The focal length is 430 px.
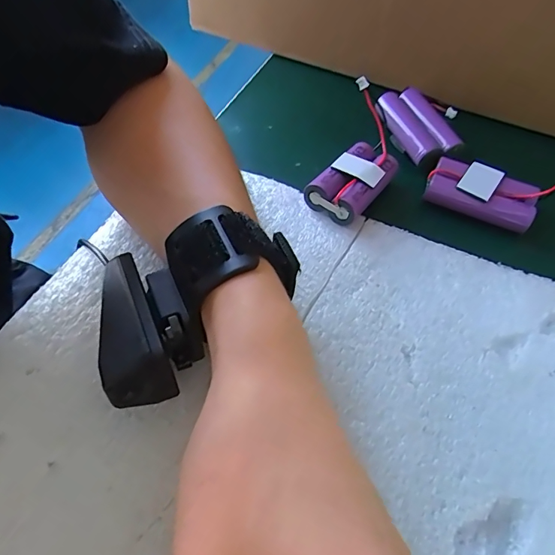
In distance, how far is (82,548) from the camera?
16.7 cm

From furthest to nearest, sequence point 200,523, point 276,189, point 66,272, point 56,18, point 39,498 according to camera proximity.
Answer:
point 276,189 → point 66,272 → point 56,18 → point 39,498 → point 200,523

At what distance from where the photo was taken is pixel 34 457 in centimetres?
18.4

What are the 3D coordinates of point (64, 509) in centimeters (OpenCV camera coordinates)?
(-8.9, 9.7, 17.4)

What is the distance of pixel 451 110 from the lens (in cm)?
34.2

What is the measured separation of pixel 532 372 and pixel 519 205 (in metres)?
0.115

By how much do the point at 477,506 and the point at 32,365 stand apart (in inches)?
8.38

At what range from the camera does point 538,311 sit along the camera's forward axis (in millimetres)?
232

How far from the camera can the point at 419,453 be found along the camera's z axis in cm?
19.6

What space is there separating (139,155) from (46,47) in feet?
0.228

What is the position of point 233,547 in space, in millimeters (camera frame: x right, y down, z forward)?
(-12, 73, 113)

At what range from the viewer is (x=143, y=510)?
0.175 meters

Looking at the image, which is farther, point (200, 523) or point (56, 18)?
point (56, 18)

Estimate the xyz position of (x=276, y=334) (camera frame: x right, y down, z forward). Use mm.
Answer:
(0, 21, 155)

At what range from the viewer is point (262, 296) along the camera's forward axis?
16.2 centimetres

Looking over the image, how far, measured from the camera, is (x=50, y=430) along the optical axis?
0.623ft

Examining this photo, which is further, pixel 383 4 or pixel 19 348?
pixel 383 4

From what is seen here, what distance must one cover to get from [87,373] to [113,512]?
0.063 metres

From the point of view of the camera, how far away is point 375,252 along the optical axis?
0.833ft

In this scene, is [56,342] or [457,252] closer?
[56,342]

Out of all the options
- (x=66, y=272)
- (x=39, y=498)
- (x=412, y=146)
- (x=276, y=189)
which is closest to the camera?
(x=39, y=498)

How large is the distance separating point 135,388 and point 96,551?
67mm

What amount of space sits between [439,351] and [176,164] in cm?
16.3
